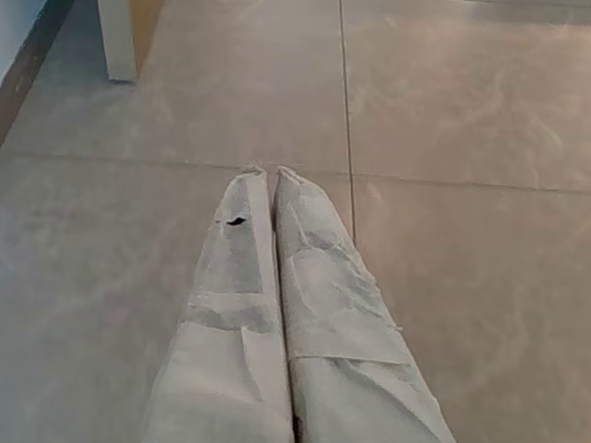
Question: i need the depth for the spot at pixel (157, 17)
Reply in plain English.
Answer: I'd say 137.2 centimeters.

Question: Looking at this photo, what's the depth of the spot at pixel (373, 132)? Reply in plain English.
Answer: Estimated at 118.9 centimeters.

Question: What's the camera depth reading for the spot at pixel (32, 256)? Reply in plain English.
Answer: Close to 91.7 centimeters.

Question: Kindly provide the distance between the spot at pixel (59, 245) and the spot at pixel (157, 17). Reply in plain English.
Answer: ~64.8 centimeters

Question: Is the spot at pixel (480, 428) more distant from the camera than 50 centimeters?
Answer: Yes

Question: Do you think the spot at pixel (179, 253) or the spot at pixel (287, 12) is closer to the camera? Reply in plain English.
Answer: the spot at pixel (179, 253)

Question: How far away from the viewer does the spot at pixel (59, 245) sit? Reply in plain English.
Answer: It's about 93.7 centimeters away.

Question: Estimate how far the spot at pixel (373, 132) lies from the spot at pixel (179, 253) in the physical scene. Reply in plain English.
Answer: Looks like 44.1 centimeters.

